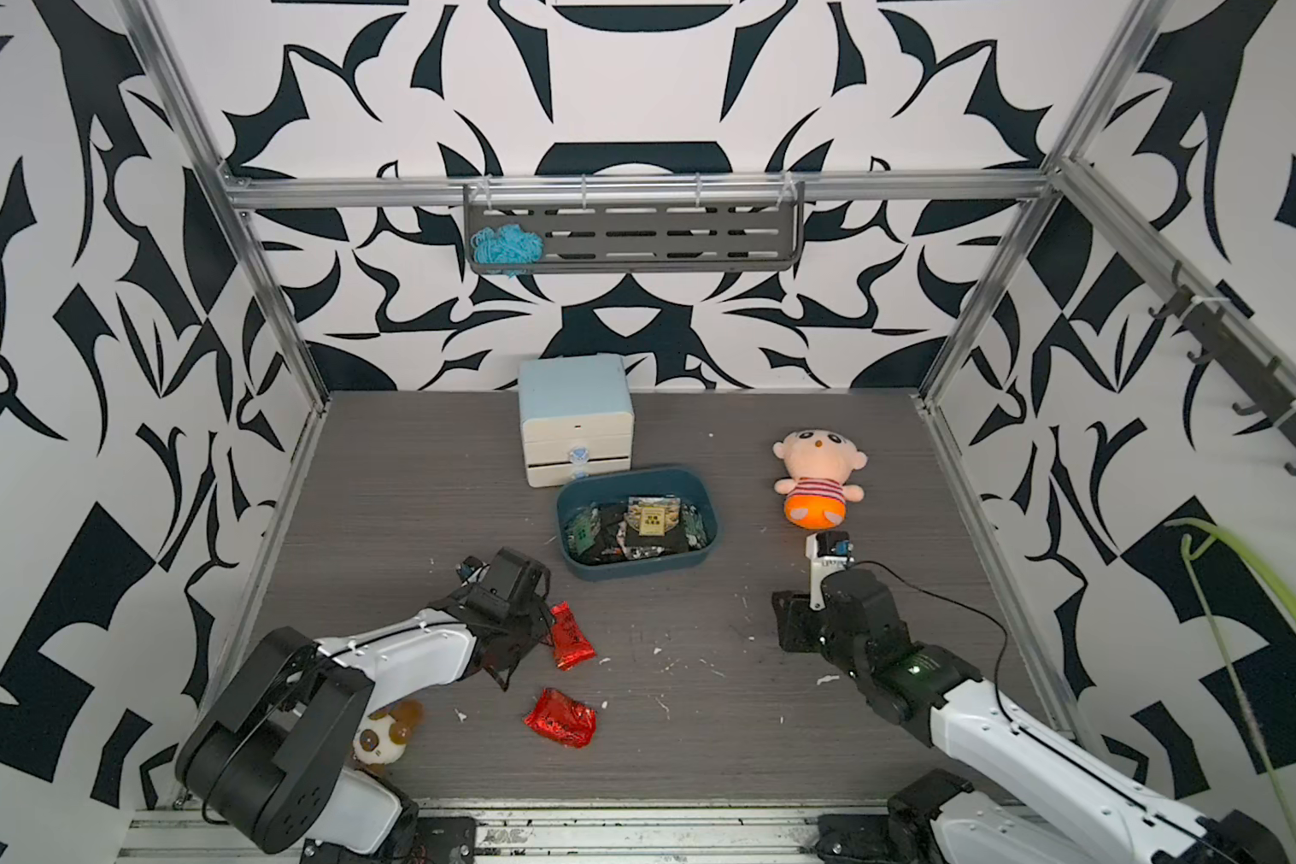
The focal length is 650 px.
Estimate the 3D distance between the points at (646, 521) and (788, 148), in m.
0.57
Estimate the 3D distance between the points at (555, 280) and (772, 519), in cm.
53.1
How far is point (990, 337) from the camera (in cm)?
110.6
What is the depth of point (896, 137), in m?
0.90
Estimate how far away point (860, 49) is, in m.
0.82
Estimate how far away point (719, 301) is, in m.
1.12
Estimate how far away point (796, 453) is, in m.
1.05
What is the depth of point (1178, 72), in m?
0.77
